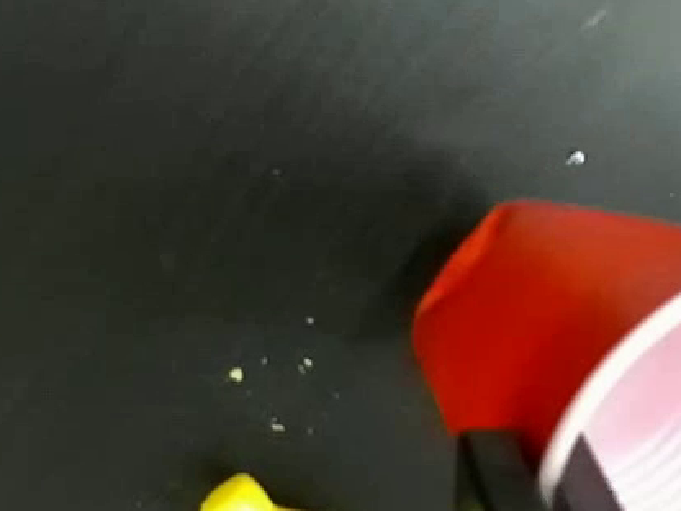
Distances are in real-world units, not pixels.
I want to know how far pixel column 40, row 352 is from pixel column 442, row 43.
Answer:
I'd say 11.3cm.
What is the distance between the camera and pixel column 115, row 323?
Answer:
Roughly 27.2cm.
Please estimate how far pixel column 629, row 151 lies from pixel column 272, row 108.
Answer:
My estimate is 8.3cm.
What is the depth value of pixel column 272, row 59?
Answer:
Roughly 26.2cm.
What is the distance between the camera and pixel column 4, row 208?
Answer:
It's roughly 26.1cm from the lens.
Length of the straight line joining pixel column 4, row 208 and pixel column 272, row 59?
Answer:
Just about 6.6cm.
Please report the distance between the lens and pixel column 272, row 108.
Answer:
About 26.5cm from the camera.
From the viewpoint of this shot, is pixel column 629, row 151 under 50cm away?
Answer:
yes
